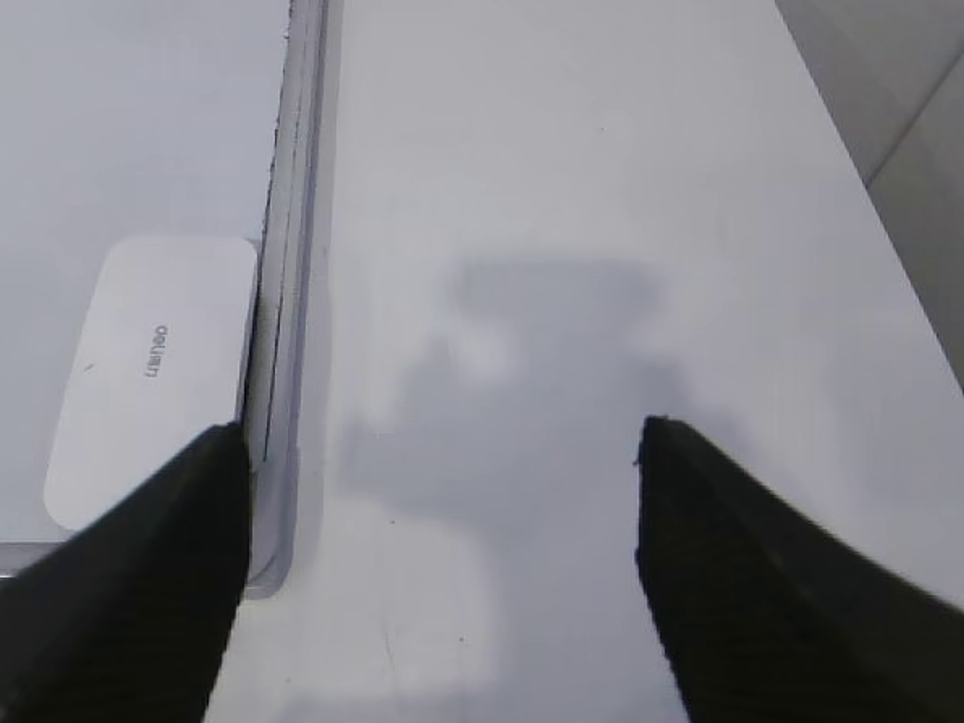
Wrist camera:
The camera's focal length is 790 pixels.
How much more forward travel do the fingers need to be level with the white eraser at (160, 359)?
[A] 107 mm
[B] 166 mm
B
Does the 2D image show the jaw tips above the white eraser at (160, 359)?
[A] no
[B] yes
A
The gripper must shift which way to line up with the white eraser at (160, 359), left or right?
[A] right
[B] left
B
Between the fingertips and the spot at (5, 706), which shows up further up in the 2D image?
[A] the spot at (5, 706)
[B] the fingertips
B
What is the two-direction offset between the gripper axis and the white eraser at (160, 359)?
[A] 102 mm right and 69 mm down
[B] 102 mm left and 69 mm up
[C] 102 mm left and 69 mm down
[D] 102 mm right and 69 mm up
C
